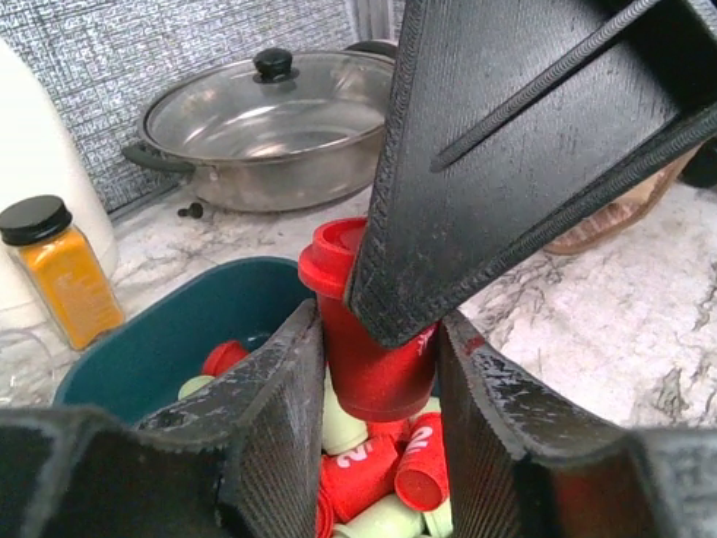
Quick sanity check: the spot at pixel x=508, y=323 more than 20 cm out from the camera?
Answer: Yes.
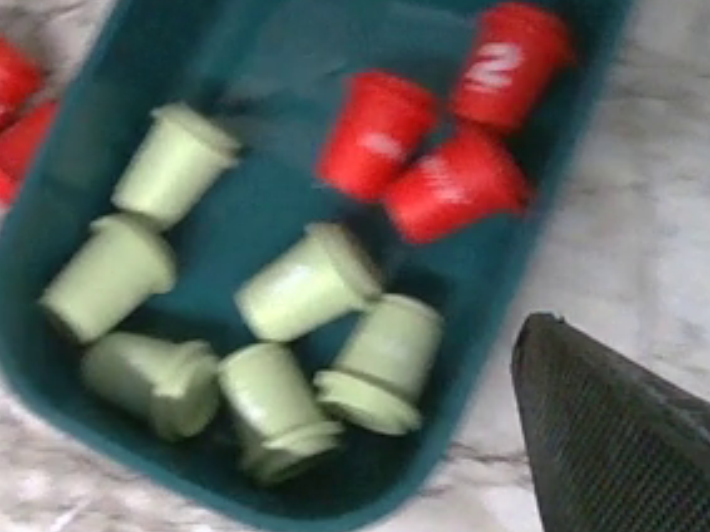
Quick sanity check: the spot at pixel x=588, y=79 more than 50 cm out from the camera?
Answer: No.
